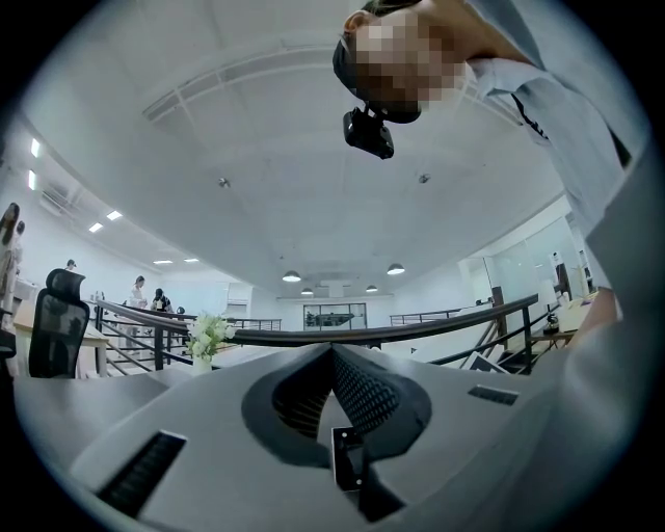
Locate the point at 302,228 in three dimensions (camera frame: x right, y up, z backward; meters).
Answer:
(-0.815, 1.032, -4.146)

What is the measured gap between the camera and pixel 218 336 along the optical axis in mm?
431

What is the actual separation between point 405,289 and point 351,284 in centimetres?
238.4

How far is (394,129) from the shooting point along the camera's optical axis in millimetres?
1823

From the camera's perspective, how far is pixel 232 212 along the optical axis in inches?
126.87

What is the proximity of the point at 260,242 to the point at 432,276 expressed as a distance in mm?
5779

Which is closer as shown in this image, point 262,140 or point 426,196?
point 262,140

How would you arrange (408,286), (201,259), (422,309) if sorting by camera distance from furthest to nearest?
(408,286) > (422,309) > (201,259)

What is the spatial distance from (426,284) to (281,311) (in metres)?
5.606

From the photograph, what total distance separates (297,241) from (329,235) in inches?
40.42

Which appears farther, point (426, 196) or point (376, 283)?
point (376, 283)

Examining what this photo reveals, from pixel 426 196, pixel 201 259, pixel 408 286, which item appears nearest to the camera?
pixel 201 259

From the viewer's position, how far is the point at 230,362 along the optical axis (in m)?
2.797

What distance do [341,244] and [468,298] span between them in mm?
3946

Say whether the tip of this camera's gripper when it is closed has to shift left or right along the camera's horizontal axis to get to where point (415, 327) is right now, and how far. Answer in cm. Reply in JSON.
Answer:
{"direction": "right", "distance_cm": 41.8}

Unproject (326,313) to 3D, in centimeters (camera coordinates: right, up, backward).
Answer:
(-25.4, -192.8, -624.8)

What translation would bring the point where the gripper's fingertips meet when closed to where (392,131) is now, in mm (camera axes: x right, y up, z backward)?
(885, 2090, -1749)

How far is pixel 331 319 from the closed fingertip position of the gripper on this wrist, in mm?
6427

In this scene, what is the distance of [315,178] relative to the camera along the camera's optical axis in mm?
2740

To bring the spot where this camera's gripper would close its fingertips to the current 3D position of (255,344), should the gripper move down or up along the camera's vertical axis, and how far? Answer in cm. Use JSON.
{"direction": "down", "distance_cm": 34.4}

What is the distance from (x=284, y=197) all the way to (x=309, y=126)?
1608 millimetres

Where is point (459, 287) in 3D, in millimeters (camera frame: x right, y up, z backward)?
(3476, -583, -3614)

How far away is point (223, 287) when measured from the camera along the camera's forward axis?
4988 mm

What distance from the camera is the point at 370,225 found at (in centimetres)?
412.5

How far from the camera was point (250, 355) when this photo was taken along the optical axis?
3.710m

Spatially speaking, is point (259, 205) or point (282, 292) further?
point (282, 292)

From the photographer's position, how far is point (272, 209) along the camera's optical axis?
11.191ft
